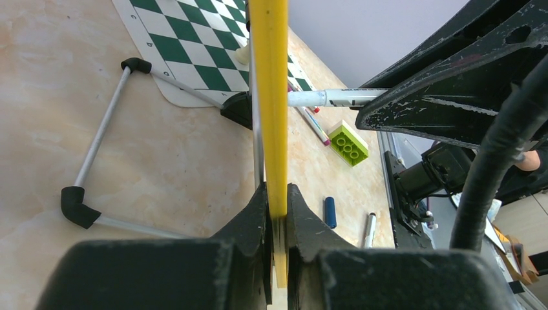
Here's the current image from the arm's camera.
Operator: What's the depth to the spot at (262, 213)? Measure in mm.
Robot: Around 101 millimetres.
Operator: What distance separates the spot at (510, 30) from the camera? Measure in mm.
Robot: It's about 127 millimetres away.
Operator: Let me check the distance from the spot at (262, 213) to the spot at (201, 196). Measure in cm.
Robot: I get 13.4 centimetres.
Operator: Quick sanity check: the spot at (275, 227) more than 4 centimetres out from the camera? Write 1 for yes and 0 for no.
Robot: 1
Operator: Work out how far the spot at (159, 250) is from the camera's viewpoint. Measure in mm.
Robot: The camera is 34 millimetres from the spot at (159, 250).
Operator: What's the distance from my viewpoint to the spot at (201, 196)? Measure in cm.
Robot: It's roughly 22.2 centimetres from the lens.
